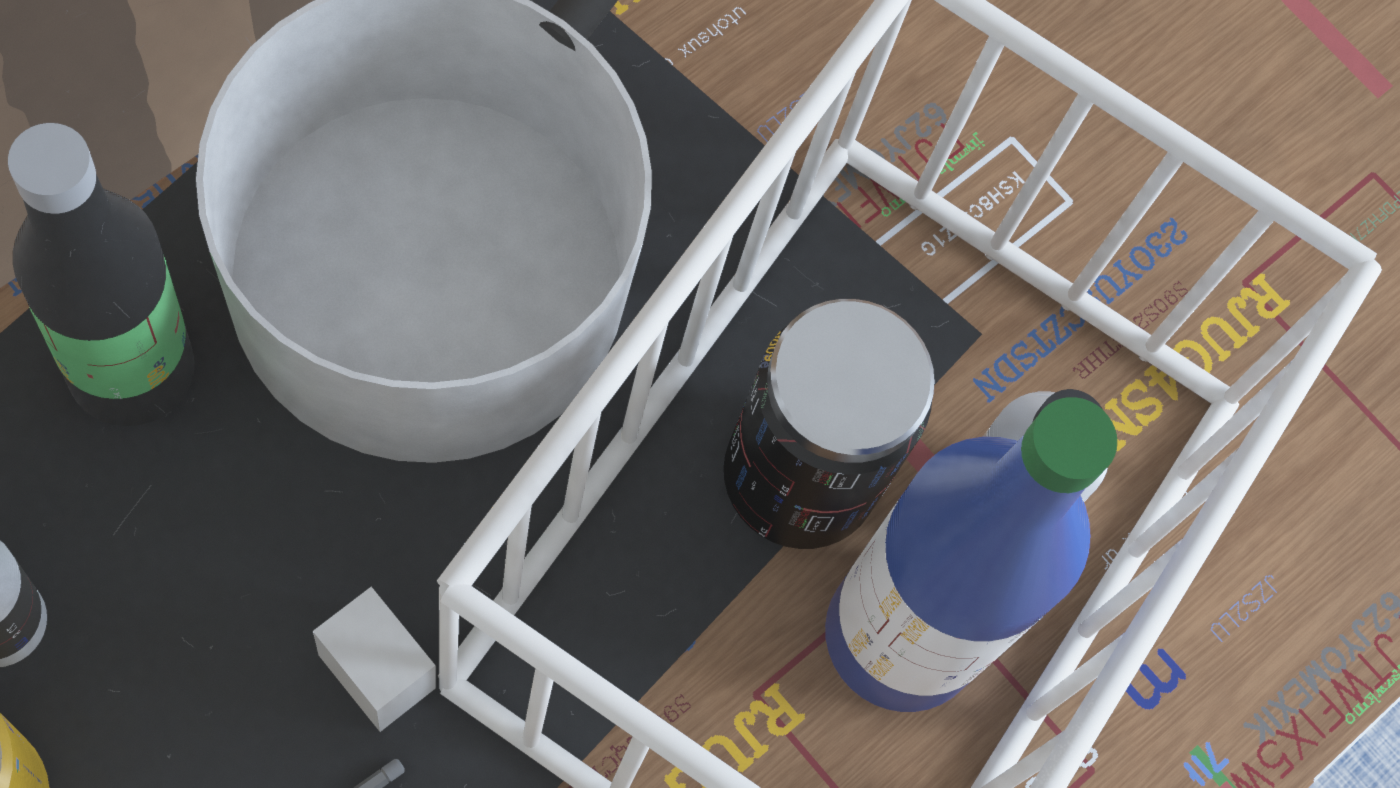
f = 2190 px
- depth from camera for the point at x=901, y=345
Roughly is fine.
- 93 cm
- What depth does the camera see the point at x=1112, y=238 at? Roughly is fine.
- 103 cm
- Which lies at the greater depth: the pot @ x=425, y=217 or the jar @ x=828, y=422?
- The pot
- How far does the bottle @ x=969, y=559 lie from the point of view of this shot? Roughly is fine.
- 84 cm
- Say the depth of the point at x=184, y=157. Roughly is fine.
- 166 cm
